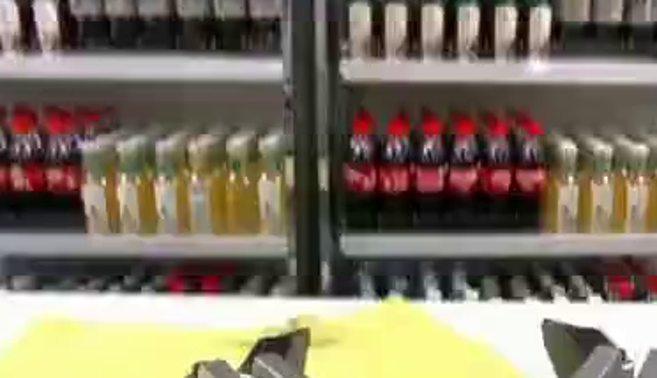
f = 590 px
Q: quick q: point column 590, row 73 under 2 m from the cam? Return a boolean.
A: True
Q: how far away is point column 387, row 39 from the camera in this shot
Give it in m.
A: 1.21
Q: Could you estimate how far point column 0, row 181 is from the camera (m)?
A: 1.31
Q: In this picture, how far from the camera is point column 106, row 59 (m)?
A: 1.24
